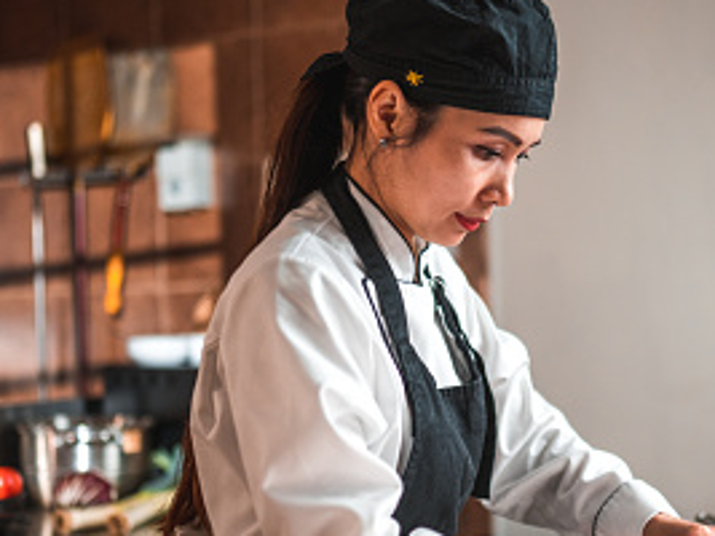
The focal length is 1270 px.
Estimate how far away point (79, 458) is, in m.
3.102
